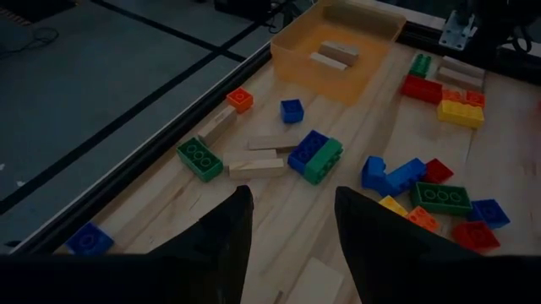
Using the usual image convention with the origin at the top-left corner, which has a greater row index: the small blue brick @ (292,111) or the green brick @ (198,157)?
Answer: the green brick
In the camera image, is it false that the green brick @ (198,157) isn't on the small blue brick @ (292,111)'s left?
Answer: yes
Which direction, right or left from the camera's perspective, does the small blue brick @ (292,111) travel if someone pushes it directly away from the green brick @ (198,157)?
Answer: right
